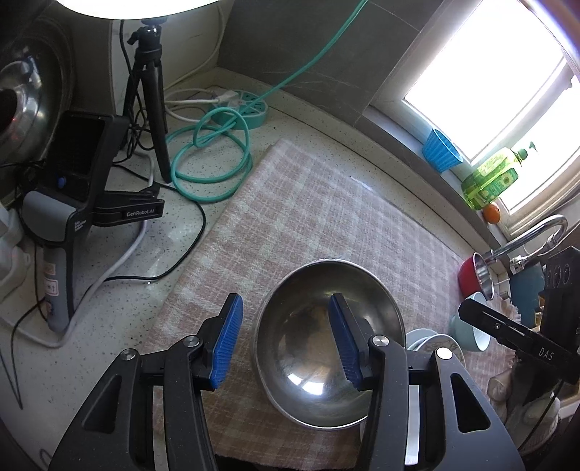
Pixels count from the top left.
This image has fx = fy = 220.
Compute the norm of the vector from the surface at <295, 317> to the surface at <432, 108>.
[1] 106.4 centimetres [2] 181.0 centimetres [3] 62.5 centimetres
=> [3] 62.5 centimetres
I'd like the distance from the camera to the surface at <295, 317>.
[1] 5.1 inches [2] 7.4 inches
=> [2] 7.4 inches
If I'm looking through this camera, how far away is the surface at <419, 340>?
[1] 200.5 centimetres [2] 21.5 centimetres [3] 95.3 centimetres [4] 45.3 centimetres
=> [2] 21.5 centimetres
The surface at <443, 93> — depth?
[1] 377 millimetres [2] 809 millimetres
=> [1] 377 millimetres
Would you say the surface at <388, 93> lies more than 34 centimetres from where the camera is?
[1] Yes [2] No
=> [1] Yes
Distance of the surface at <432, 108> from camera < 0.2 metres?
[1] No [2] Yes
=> [1] No
